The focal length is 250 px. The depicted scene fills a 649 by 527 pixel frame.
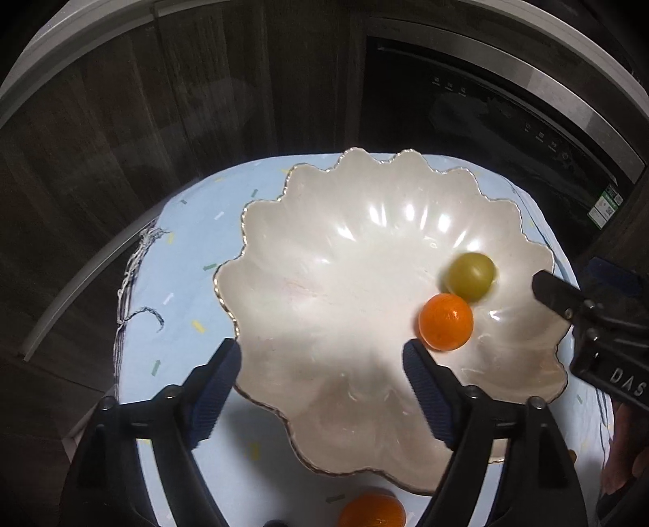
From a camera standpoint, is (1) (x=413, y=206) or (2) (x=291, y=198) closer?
(2) (x=291, y=198)

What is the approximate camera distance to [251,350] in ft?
0.47

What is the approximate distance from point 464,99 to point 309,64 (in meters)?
0.31

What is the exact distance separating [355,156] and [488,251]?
167 mm

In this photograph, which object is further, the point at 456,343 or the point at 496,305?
the point at 496,305

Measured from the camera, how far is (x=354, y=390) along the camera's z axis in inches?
6.63

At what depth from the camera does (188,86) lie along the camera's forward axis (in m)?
0.26

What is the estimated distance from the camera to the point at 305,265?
21.8 centimetres

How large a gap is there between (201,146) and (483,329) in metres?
0.48

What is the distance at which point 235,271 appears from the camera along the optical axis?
0.16 m

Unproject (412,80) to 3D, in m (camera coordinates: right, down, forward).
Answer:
(0.184, -0.392, 0.358)

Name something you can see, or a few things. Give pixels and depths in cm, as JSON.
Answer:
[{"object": "bowl", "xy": [283, 260], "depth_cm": 20.5}, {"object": "tabletop", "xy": [182, 251], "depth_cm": 24.1}]

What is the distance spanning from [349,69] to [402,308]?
0.55 m

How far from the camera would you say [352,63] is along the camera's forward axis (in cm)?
40.9

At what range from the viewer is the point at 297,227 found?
0.21 m

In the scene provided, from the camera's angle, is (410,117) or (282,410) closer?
(282,410)

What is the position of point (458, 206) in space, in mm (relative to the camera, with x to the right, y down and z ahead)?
(145, -73, 225)

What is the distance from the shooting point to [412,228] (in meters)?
0.24
